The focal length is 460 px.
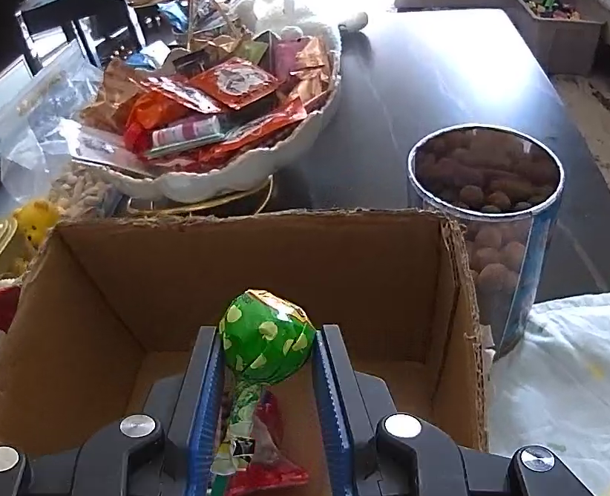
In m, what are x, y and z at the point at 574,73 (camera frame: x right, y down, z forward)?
(0.934, -0.570, 1.282)

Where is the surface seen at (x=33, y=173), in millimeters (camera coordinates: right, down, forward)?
(-289, -77, 423)

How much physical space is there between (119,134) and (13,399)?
1.103 feet

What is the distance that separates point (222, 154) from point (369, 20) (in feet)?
1.90

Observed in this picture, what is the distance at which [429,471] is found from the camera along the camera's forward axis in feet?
0.22

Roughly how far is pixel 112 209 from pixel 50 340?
30.2 cm

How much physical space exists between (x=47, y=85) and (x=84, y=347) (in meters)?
0.35

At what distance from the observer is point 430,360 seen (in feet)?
0.95

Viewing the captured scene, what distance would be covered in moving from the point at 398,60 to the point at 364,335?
20.15 inches

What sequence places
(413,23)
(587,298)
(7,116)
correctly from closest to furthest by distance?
1. (587,298)
2. (7,116)
3. (413,23)

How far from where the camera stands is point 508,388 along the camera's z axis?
0.29 metres

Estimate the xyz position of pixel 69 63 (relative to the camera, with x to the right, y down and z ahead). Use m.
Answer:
(-0.295, -0.231, 0.488)

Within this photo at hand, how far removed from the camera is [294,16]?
62.2 cm

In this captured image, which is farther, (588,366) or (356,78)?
(356,78)

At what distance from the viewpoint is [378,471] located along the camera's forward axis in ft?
0.24

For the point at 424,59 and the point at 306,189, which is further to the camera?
the point at 424,59

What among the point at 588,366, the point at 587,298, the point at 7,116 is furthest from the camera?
the point at 7,116

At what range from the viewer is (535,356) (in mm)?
298

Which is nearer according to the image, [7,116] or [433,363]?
[433,363]

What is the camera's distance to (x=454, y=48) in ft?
2.16

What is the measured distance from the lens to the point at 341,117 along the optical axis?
56.1cm

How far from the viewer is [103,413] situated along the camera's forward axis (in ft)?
0.94

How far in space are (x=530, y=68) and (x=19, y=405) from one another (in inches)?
28.37
